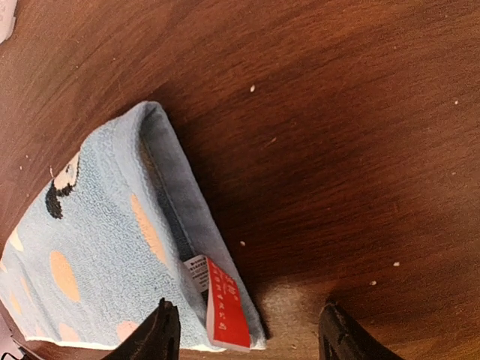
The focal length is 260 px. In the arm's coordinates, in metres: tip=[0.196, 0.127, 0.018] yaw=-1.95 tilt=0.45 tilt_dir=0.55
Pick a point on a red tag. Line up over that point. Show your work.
Red tag: pixel (226, 304)
Going straight down, the gripper lands at: (247, 314)
Error right in the image ≈ -0.005 m
Error up in the image ≈ 0.012 m
Image right, in the arm's axes = (cos(yaw), sin(yaw)) = (cos(-1.95), sin(-1.95)) = (-0.370, -0.929)
Image up, in the arm's axes = (-sin(yaw), cos(yaw)) = (0.929, -0.370)
Move = error right × image right + error up × image up = -0.005 × (-0.370, -0.929) + 0.012 × (0.929, -0.370) = (0.013, 0.000) m
Goal = tip + move = (0.196, 0.127) + (0.013, 0.000) = (0.209, 0.127) m
Distance to move = √(0.013² + 0.000²) = 0.013 m
Lined up before the move (within 0.02 m)? 0.013 < 0.02, so yes
